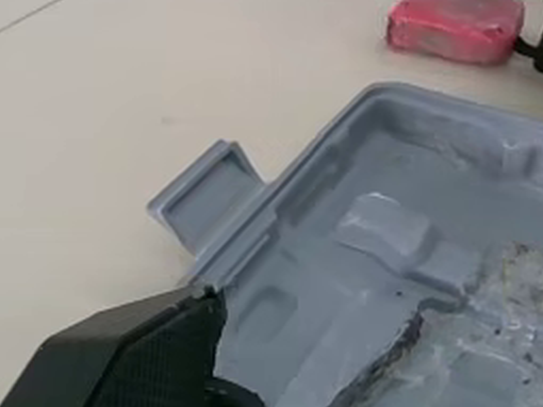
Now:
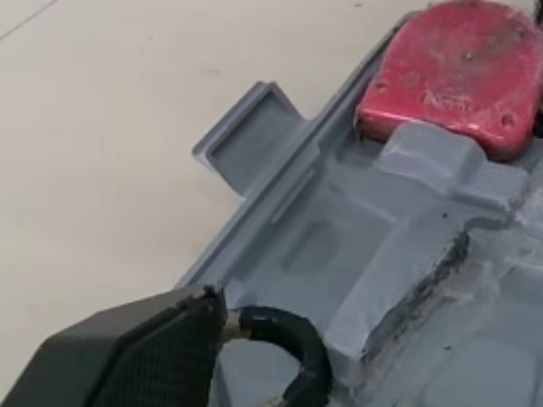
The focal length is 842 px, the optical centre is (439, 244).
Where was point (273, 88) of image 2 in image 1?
[234, 148]
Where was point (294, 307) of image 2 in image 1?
[243, 380]
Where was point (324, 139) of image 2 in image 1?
[281, 204]
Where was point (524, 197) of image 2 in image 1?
[479, 282]
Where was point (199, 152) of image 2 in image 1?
[154, 207]
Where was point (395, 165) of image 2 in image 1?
[352, 237]
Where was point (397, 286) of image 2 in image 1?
[349, 365]
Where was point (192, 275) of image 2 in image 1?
hidden
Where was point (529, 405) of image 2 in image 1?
out of view
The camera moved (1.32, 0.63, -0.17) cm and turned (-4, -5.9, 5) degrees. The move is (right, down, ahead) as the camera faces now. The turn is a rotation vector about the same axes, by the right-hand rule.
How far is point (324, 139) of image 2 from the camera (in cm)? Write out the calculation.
Same point in image 1: (281, 204)
Lens distortion: small
Without the rotation = (281, 204) rotated by (4, 5.9, -5) degrees = (363, 156)
Parallax in x = 363 − 324 = 39 px
Pixels from centre = 363 − 439 = -76 px
Depth = (focal length × move right − pixels from centre × move ahead) ÷ parallax = (842 × 1.32 − (-76) × (-0.17)) ÷ 39 = (1111.44 − 12.92) ÷ 39 = 1098.52 ÷ 39 = 28.2 cm
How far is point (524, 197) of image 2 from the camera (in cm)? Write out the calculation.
Same point in image 1: (479, 282)
Lens distortion: small
Without the rotation = (479, 282) rotated by (4, 5.9, -5) degrees = (567, 216)
Parallax in x = 567 − 524 = 43 px
Pixels from centre = 567 − 439 = 128 px
Depth = (focal length × move right − pixels from centre × move ahead) ÷ parallax = (842 × 1.32 − 128 × (-0.17)) ÷ 43 = (1111.44 − (-21.76)) ÷ 43 = 1133.2 ÷ 43 = 26.4 cm
